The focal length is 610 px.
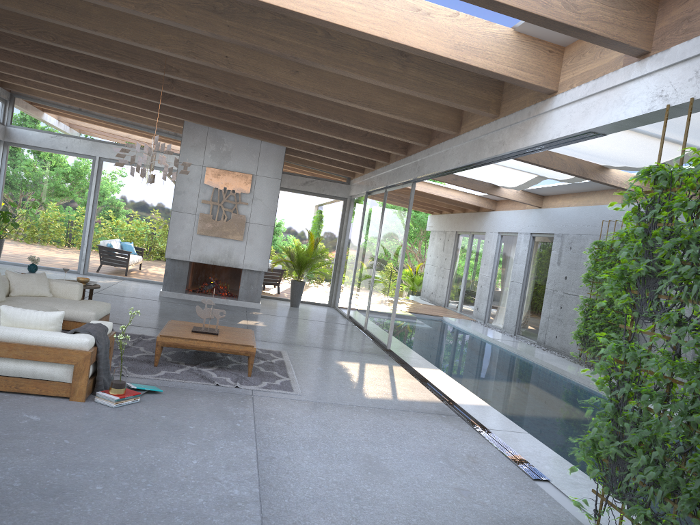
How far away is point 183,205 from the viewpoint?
12.0m

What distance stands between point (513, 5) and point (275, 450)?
3.47 metres

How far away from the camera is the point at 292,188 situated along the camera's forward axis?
14.5m

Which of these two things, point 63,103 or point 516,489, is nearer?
point 516,489

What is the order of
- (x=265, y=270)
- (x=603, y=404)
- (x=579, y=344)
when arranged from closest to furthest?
(x=603, y=404) < (x=579, y=344) < (x=265, y=270)

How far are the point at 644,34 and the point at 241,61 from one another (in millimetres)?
4408

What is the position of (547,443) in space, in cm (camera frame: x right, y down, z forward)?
(197, 180, 604)

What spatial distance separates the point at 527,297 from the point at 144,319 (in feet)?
29.1

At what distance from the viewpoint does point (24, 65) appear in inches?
383

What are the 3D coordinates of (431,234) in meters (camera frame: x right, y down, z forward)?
(2.93, -0.99, 21.76)

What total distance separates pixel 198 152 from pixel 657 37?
9.54 m

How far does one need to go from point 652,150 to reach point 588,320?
4099mm

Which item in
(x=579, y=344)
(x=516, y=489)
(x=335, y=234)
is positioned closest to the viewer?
(x=516, y=489)

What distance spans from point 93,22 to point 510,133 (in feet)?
15.2

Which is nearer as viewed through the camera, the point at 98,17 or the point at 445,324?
the point at 98,17

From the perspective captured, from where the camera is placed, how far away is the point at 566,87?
4.97m

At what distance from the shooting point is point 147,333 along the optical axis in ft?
26.8

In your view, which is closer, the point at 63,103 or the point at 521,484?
the point at 521,484

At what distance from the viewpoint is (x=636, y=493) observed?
11.2ft

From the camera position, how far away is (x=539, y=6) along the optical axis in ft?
12.4

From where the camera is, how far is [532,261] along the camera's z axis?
14.2 m

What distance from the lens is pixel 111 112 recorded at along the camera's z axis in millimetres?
13146

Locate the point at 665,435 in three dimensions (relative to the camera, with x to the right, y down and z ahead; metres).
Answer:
(1.74, 0.95, 3.34)
